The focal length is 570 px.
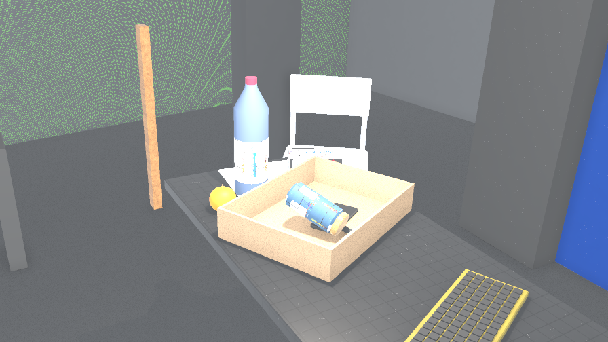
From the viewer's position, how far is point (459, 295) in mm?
1093

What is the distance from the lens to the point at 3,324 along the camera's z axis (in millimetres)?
2349

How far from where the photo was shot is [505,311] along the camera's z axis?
104.6 cm

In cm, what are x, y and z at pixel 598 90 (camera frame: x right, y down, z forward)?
(133.8, -36.6, 257.3)

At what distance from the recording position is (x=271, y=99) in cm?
295.8

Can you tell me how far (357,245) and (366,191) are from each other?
307 millimetres

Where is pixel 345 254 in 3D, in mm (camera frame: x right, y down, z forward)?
(85, 172, 1172)

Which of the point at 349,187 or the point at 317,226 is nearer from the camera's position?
the point at 317,226

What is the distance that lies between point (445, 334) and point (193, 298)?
5.787 ft

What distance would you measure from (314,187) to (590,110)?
5.602 feet

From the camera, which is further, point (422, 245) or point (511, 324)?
point (422, 245)

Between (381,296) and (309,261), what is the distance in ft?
0.53

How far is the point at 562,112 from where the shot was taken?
2554mm

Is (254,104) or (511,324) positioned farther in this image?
(254,104)

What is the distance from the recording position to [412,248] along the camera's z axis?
127.8 centimetres

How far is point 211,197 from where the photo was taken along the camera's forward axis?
1.38 meters

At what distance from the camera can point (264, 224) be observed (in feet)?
3.94
